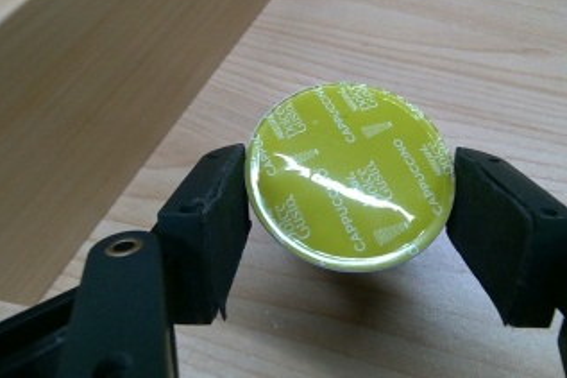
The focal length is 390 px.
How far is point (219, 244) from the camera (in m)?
0.074
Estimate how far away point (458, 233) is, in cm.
9.0
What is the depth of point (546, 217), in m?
0.065
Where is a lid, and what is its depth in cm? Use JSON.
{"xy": [347, 171], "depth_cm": 8.4}
